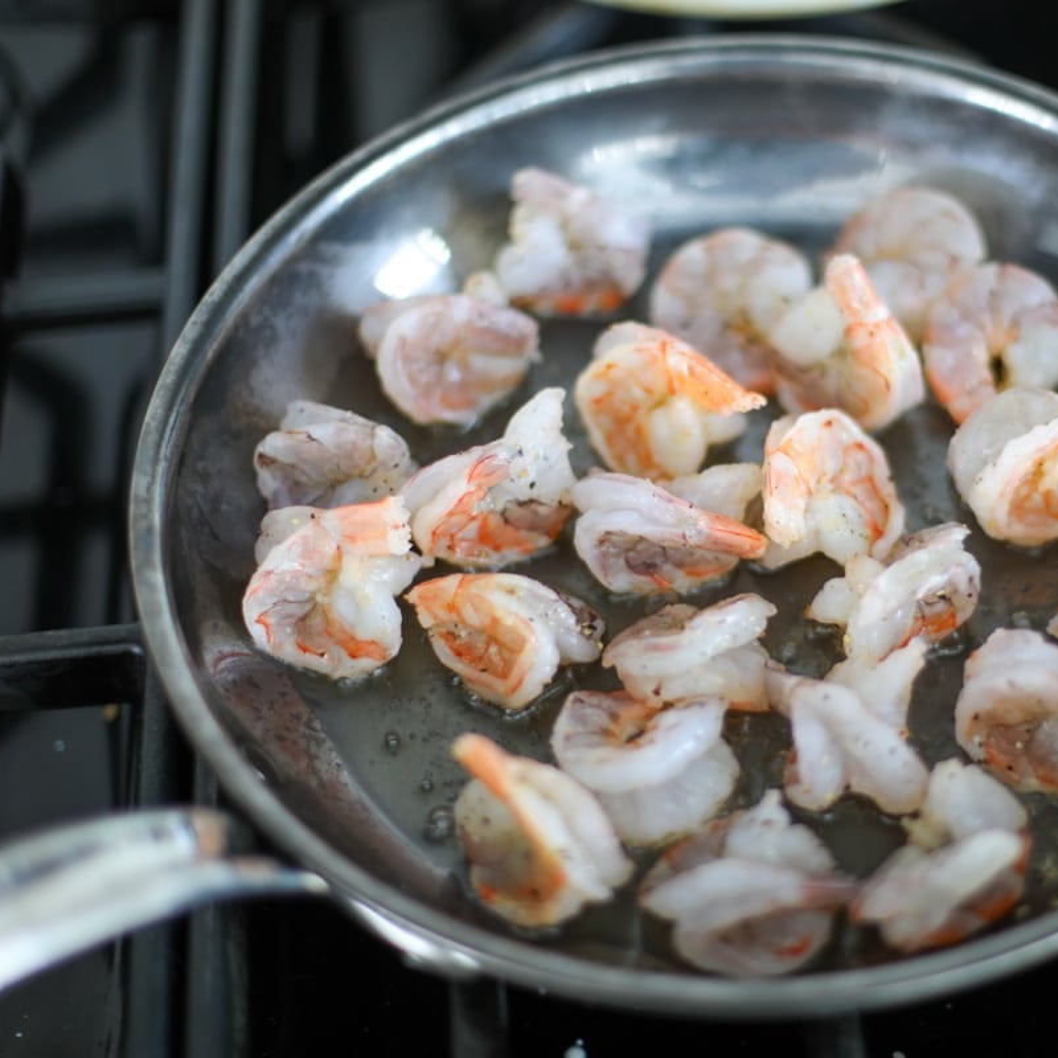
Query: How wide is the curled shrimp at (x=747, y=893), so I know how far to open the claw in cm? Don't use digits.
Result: Five centimetres
